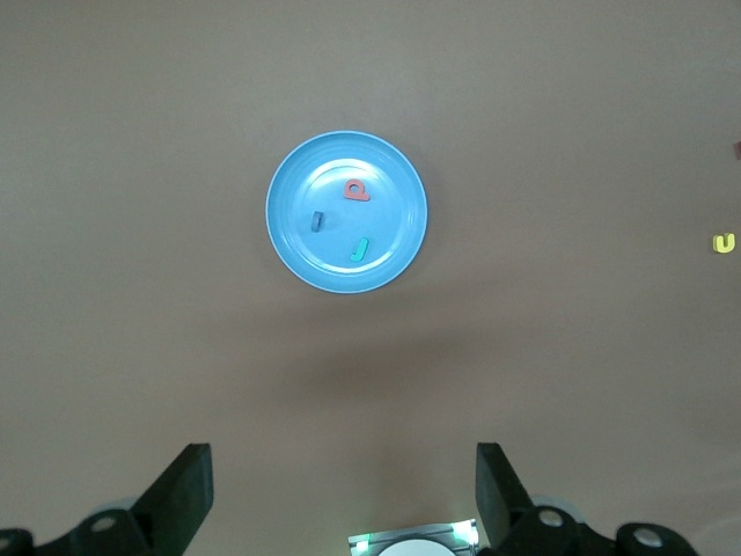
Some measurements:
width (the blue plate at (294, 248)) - 0.198 metres
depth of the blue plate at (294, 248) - 0.569 metres
